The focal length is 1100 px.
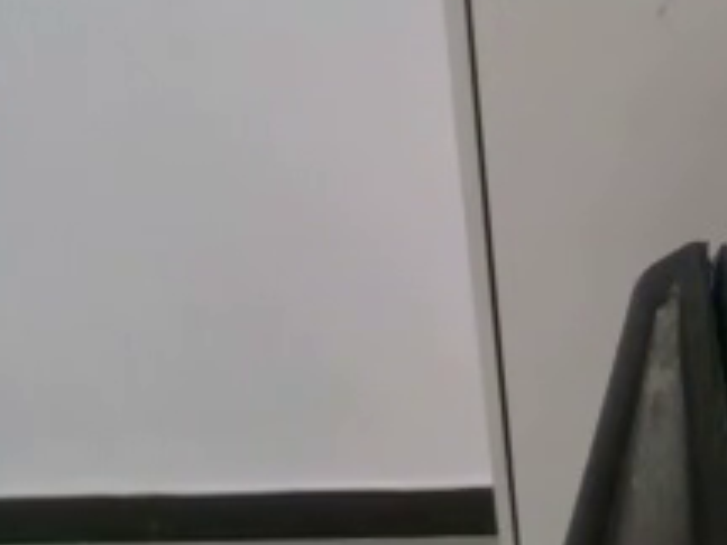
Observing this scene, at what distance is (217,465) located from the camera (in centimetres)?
102.7

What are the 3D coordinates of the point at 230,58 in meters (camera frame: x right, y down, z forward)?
(-0.081, -0.138, 0.763)

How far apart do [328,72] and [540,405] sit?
0.299 meters

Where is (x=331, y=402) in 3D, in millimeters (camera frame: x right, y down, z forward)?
(-23, 110, 959)

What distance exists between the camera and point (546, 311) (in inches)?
20.54

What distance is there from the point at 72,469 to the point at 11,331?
16.3 centimetres

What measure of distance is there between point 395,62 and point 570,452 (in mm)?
296

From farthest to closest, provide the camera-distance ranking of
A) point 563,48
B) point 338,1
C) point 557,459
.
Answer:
point 338,1, point 557,459, point 563,48

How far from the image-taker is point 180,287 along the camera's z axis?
897 millimetres

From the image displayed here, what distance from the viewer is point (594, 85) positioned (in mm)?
444

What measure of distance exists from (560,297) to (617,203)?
0.059 metres

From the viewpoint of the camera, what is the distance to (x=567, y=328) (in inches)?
20.82

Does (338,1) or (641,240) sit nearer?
(641,240)

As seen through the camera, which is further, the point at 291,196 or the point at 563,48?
the point at 291,196

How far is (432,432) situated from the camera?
3.173 ft

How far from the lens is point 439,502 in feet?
3.352

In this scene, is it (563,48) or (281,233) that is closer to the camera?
(563,48)

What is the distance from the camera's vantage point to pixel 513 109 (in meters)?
0.454

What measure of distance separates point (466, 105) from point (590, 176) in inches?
2.54

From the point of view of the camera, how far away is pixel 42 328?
945mm

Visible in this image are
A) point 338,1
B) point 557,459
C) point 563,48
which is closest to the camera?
point 563,48

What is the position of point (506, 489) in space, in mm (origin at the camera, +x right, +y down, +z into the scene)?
(79, 120, 605)

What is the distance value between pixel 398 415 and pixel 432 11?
37.8 cm
